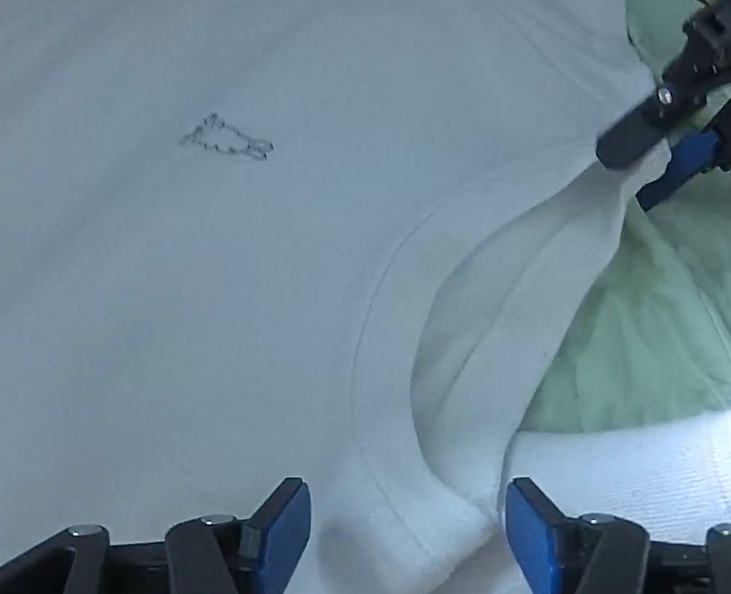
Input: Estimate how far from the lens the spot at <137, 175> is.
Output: Roughly 31 cm from the viewpoint.
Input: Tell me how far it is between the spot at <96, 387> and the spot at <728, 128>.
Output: Looks like 32 cm.
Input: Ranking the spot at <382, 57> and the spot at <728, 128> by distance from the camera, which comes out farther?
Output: The spot at <382, 57> lies farther out.
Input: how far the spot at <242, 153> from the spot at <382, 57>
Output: They're about 11 cm apart.
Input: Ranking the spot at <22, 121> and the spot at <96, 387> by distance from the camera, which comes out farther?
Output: It's the spot at <22, 121>.
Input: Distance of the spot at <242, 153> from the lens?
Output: Estimated at 30 cm.
